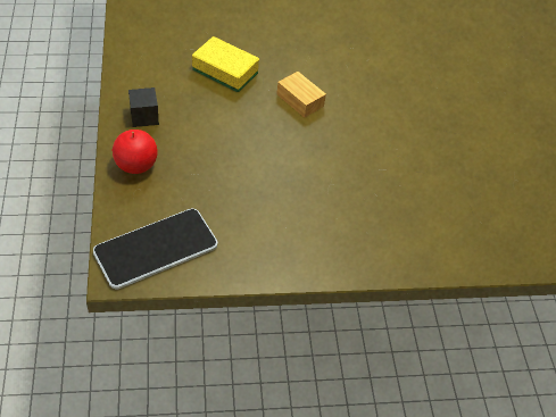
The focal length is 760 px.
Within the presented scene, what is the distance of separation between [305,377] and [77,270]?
57.6 cm

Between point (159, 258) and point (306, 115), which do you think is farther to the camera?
point (306, 115)

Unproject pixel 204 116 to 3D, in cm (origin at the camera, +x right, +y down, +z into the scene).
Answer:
(-11.8, -14.7, 121.1)

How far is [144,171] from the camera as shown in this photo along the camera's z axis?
1.107 meters

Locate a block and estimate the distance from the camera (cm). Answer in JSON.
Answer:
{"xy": [143, 107], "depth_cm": 115.6}

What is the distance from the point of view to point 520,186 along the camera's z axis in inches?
45.96

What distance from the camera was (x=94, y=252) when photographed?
1020 millimetres

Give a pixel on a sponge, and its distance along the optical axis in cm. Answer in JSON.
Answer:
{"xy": [225, 64], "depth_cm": 124.2}

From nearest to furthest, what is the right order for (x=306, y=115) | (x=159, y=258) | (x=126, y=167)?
1. (x=159, y=258)
2. (x=126, y=167)
3. (x=306, y=115)

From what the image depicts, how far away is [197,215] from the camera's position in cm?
107.4

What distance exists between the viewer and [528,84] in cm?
131.9

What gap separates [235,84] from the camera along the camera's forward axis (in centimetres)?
124.0

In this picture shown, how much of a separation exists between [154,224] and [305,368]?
2.264 ft

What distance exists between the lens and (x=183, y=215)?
107.2cm

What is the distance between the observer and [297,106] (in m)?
1.226

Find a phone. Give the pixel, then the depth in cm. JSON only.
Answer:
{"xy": [154, 248], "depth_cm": 103.2}

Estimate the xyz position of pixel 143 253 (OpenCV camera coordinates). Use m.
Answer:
(-0.182, 0.062, 1.025)

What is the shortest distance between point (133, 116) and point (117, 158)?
10.5 cm

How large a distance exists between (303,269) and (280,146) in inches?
9.19
